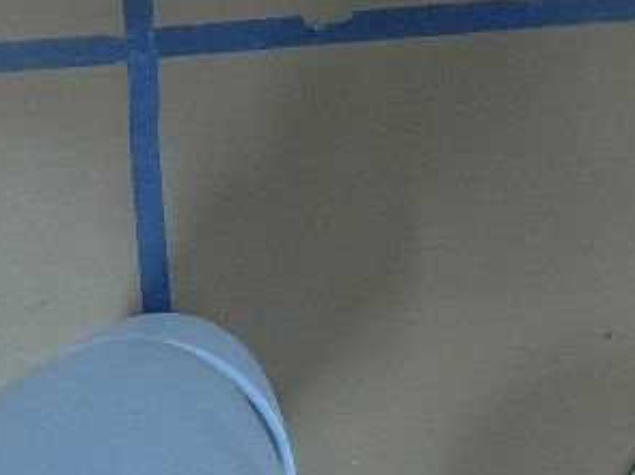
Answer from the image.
Input: At what distance from the camera does the point at x=262, y=150 appear, in inches?
Output: 13.4
Input: In this image, is the point at x=225, y=314 over 20 inches away from the camera?
Output: no
Input: How far is the point at x=556, y=331 from where the picture was taken, in inches?
Output: 13.8
Input: How far is the point at x=484, y=337 from where the picture was taken, in inches?
Output: 13.7
Input: Tell me whether the point at x=247, y=158 is closer to the camera than the point at x=70, y=381.
Output: no
